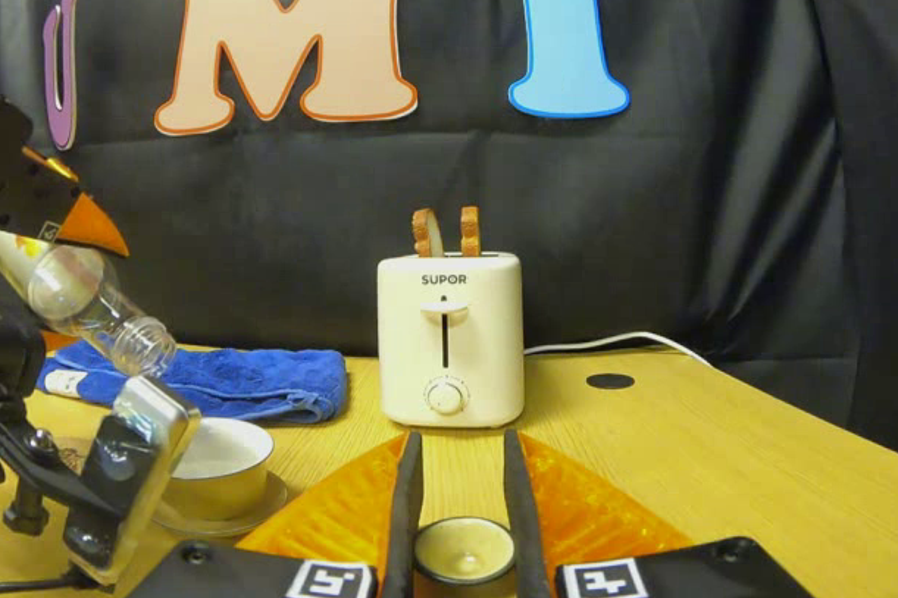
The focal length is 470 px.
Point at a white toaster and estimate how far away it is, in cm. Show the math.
Position in the image: (451, 340)
Edges: (378, 339), (521, 339)
Apparent size = 521 - 378 = 143 px
Actual size ~ 12.6 cm
Depth = focal length * actual size / apparent size = 470 * 12.6 / 143 = 41.4 cm
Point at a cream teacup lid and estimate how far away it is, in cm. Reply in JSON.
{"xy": [465, 556], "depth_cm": 9.2}
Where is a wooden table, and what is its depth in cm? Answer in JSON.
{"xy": [775, 472], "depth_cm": 24.6}
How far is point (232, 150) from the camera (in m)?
0.591
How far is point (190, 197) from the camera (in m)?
0.596
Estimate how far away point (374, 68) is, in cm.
59.7
